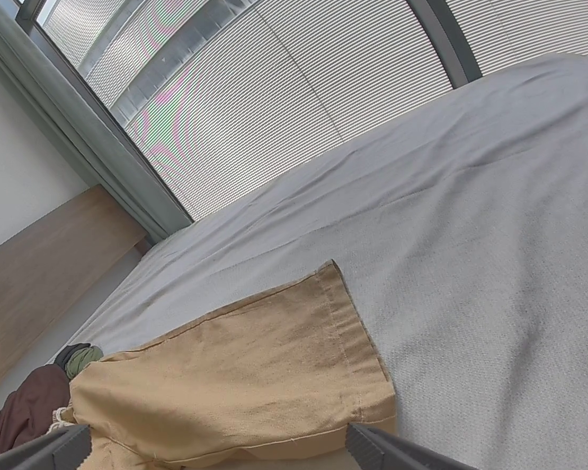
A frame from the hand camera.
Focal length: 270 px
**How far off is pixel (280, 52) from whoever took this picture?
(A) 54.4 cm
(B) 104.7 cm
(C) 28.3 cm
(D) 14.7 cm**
B

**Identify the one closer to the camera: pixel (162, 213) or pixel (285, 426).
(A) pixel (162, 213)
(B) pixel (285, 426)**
B

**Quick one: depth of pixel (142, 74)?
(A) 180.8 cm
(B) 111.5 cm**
B

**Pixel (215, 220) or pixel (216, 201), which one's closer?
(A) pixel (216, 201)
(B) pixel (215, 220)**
B

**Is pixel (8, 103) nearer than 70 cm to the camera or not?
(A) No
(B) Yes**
A

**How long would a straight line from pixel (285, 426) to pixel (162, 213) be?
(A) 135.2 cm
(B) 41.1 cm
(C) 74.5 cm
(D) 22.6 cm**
A

